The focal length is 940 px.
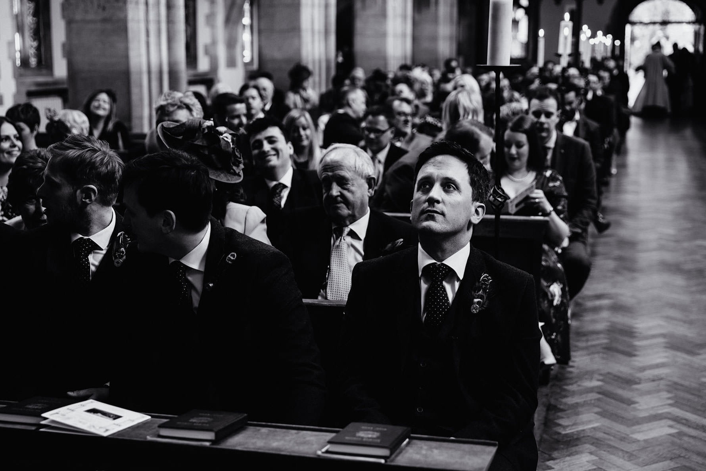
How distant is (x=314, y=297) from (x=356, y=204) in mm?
474

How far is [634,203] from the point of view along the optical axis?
40.3 ft

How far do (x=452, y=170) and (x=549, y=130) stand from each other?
378cm

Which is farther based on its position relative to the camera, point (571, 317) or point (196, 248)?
point (571, 317)

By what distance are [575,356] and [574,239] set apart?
86cm

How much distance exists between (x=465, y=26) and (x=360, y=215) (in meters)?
25.6

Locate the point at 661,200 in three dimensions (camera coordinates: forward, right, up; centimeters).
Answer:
(1248, 409, 46)

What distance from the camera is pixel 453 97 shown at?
22.8 ft

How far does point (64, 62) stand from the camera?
11.1m

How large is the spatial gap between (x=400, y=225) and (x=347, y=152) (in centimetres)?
41

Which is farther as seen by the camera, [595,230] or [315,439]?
[595,230]

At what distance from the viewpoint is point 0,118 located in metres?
5.85

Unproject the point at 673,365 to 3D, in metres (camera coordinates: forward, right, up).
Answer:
(5.75, 1.96, -0.80)

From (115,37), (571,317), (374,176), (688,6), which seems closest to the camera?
(374,176)

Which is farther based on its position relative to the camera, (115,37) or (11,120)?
(115,37)

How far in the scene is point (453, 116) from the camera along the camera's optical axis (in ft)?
22.8

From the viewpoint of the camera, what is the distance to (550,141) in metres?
6.58

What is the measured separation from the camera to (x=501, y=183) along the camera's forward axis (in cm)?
565

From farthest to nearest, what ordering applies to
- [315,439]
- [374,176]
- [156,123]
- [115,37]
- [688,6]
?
[688,6]
[115,37]
[156,123]
[374,176]
[315,439]

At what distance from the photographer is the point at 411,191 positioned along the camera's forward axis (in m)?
5.43

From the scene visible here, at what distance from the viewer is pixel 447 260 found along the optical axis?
10.0ft

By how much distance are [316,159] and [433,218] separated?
4.03m

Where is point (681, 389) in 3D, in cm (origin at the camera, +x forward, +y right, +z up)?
(534, 186, -87)
